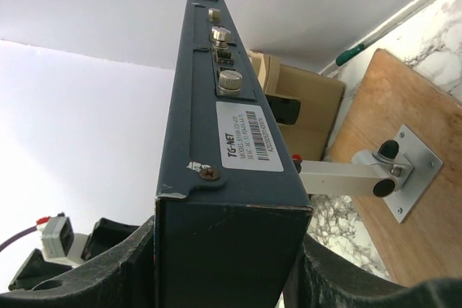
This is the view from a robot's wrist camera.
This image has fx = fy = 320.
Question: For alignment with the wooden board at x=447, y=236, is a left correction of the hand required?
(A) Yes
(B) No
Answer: B

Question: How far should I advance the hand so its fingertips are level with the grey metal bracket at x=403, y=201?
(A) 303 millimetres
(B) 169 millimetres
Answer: B

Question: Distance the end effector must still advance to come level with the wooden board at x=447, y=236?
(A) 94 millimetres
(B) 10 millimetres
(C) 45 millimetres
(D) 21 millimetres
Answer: A

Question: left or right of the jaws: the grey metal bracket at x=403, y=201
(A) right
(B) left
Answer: A

